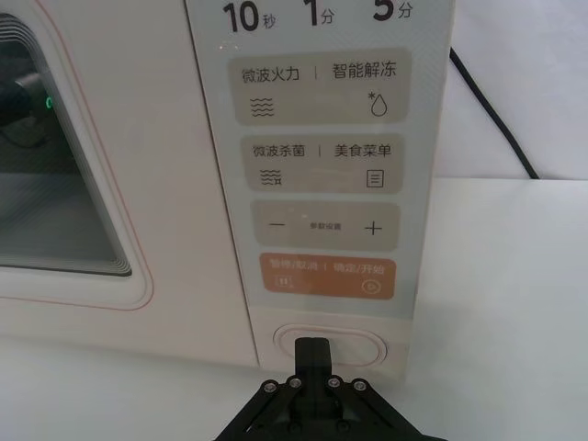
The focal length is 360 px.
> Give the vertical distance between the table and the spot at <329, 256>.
around 4.1 in
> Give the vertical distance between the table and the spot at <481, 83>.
around 4.1 in
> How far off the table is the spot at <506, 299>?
around 0.0 in
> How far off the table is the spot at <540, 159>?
around 0.9 in
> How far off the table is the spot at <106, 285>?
around 2.8 in
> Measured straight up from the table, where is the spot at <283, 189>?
around 5.3 in
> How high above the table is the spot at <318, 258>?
around 4.0 in
